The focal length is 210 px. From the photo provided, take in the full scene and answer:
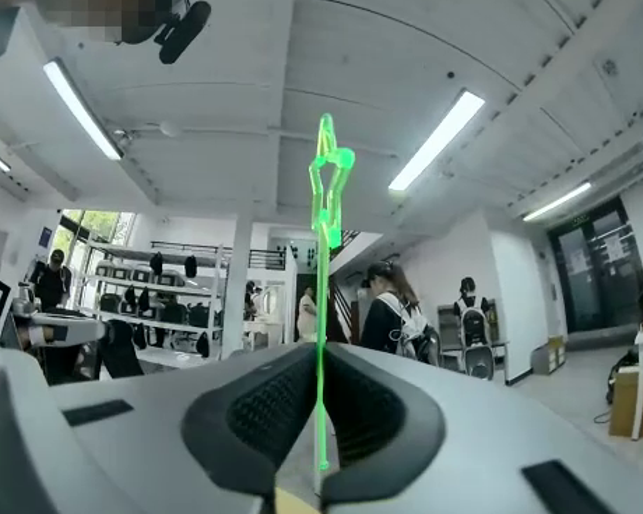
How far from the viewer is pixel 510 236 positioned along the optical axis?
3.144m

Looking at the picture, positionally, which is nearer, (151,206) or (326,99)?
(326,99)

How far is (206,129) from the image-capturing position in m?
1.802

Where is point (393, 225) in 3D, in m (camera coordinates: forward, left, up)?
(3.786, -1.350, 0.579)

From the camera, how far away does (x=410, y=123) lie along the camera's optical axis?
1.745 meters

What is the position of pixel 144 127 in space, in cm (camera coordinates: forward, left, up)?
(159.7, 189.0, 132.3)

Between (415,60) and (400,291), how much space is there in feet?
5.696

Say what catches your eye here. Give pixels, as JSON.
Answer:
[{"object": "stick", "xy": [323, 291]}]

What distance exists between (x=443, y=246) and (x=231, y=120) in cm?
421.2

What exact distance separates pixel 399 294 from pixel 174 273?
104.39 inches

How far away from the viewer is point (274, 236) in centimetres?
880.6

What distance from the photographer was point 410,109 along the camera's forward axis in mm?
1591

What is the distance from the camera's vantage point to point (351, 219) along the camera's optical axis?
3.624m

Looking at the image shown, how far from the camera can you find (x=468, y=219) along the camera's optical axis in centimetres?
337.7

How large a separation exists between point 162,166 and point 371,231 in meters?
3.438

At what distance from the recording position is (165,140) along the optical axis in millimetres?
1892

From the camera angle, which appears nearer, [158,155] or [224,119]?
[224,119]

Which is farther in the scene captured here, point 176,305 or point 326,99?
point 176,305
